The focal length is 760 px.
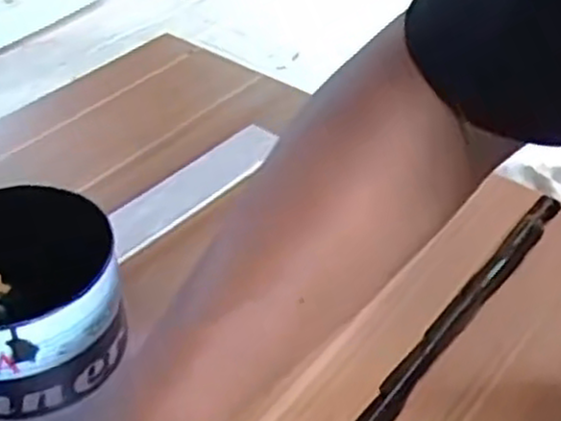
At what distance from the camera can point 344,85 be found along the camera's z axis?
365 millimetres

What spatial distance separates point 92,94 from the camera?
0.79 metres

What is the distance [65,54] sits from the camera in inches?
42.16

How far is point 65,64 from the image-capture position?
106.6 centimetres

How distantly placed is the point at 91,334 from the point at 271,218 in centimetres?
14.1

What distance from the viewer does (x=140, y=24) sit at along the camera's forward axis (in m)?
1.14

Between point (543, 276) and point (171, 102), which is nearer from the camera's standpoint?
point (543, 276)

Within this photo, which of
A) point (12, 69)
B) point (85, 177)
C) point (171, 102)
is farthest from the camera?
point (12, 69)

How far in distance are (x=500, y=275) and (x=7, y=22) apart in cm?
88.1

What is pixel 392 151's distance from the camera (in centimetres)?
34.0

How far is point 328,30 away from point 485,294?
69.4cm

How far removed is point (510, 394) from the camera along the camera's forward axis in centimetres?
49.9

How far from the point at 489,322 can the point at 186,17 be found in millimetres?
782

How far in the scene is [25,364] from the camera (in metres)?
0.40

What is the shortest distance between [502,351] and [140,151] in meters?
0.38

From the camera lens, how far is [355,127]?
13.59 inches

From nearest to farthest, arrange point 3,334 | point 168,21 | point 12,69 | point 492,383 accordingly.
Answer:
point 3,334 → point 492,383 → point 12,69 → point 168,21

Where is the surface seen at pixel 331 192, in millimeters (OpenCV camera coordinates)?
(23, -8, 335)

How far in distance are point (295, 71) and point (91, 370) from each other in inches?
28.37

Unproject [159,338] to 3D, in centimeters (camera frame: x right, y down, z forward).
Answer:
(-5.3, 5.7, 33.6)

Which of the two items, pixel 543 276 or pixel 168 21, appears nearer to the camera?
pixel 543 276

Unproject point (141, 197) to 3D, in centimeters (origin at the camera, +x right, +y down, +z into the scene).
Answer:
(-11.8, -1.1, 64.6)
